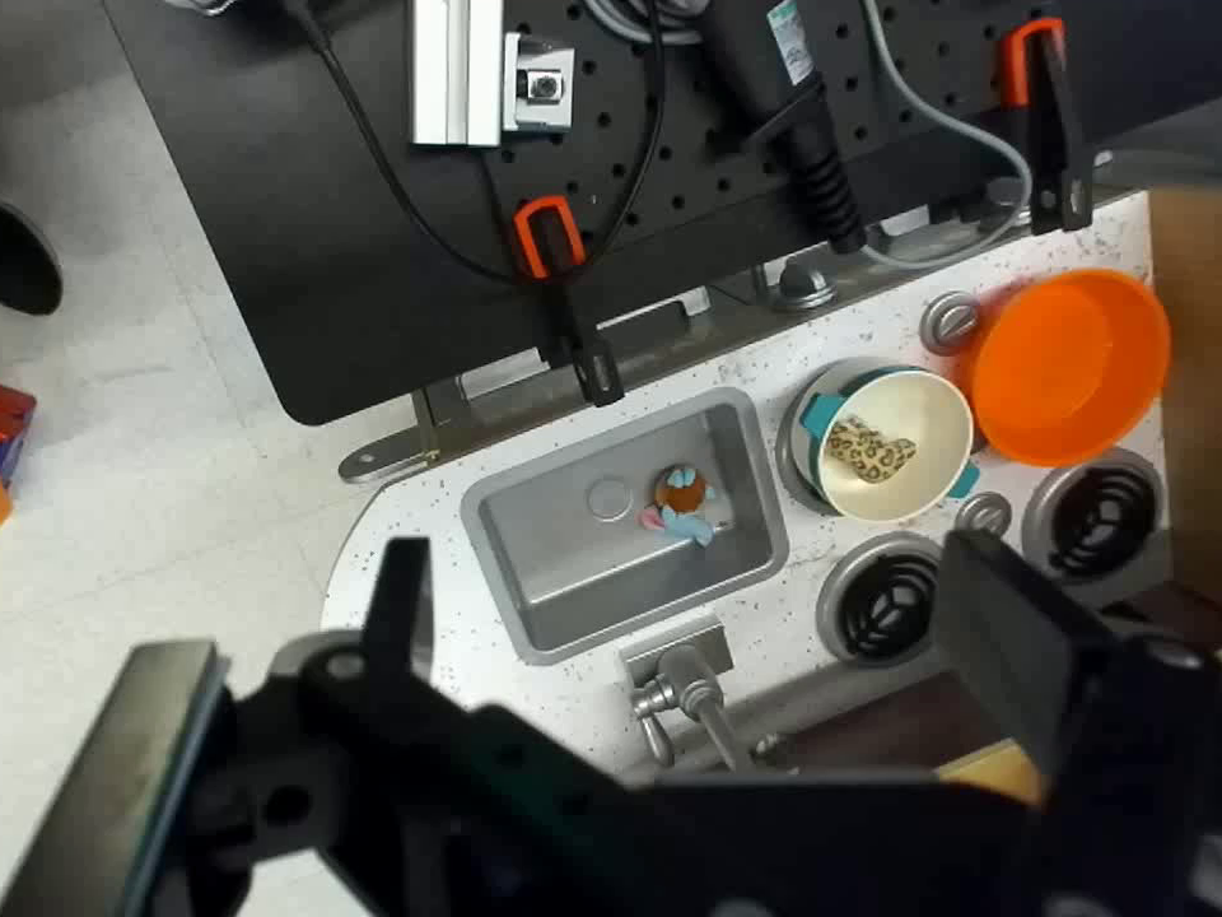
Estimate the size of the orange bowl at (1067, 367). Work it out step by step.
Actual span ≈ 15.0 cm
Edge pixels: (1006, 303), (1131, 427)
Span in the image = sqrt((1131 - 1006)^2 + (427 - 303)^2) = 176 px
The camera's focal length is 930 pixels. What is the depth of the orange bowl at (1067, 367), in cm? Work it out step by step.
Depth = focal length * actual span / span in the image = 930 * 15.0 / 176 = 79.3 cm
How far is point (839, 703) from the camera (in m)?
0.888
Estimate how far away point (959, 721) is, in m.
0.855
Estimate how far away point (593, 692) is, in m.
0.850
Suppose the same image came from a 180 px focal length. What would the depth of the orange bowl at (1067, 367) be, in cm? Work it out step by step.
Depth = focal length * actual span / span in the image = 180 * 15.0 / 176 = 15.3 cm
